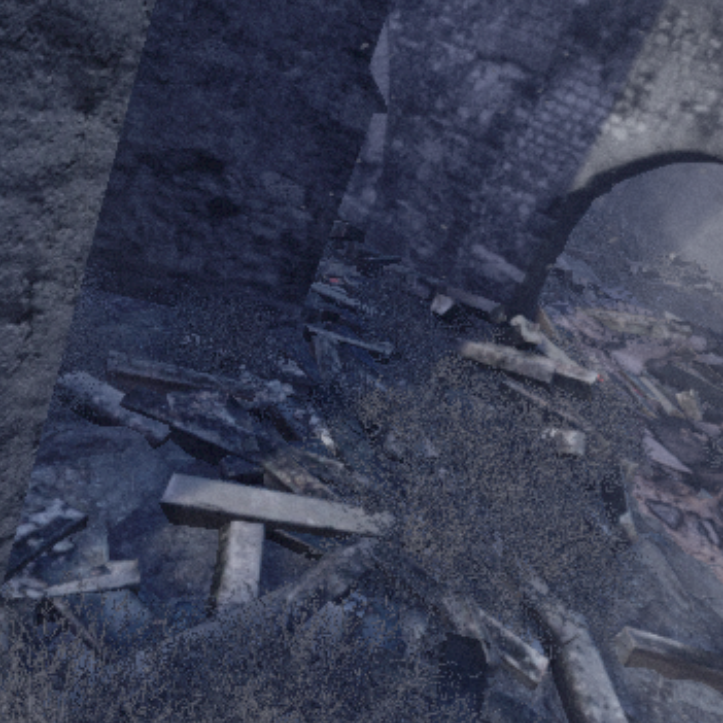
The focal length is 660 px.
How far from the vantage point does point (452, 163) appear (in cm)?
724

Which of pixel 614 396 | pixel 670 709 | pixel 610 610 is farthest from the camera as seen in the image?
pixel 614 396

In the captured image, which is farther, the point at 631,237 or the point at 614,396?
the point at 631,237

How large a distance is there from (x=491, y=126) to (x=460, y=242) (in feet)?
4.35

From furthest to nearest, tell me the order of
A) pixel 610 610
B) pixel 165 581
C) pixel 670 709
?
pixel 610 610 > pixel 670 709 > pixel 165 581

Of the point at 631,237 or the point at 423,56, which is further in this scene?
the point at 631,237

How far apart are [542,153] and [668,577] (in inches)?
163

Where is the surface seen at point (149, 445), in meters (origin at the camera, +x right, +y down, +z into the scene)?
(-1.19, 0.45, 4.04)

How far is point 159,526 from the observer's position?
142 inches

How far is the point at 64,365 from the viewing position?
433 centimetres

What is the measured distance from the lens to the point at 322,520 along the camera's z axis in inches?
149

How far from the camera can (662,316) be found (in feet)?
34.3

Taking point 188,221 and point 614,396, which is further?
point 614,396

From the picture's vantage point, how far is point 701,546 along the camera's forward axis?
17.5 ft

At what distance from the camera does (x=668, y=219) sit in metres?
22.2

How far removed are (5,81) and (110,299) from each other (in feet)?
12.8

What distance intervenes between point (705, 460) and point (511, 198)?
3426 mm

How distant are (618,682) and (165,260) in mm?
4322

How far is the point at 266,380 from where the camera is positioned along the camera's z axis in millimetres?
4830

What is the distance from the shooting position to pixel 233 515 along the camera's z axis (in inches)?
142

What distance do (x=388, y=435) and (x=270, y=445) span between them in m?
0.91

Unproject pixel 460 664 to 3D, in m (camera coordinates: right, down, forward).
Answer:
(0.49, 1.41, 3.29)

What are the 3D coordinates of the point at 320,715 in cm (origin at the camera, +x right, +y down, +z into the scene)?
(-13, 131, 270)
